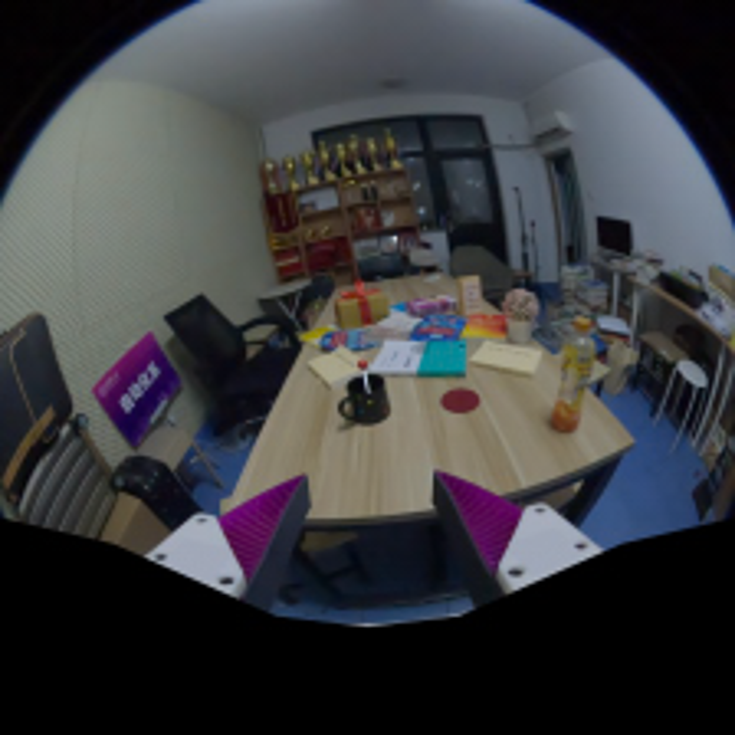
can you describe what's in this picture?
a fisheye view of a cluttered office-like room, with a two-jawed gripper in front of a wooden table holding a mug, a bottle, papers and a gift box, and shelves of trophies behind.

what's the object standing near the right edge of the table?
a bottle with orange liquid in it

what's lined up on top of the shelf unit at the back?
a row of gold trophies

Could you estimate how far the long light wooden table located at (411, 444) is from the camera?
0.54 meters

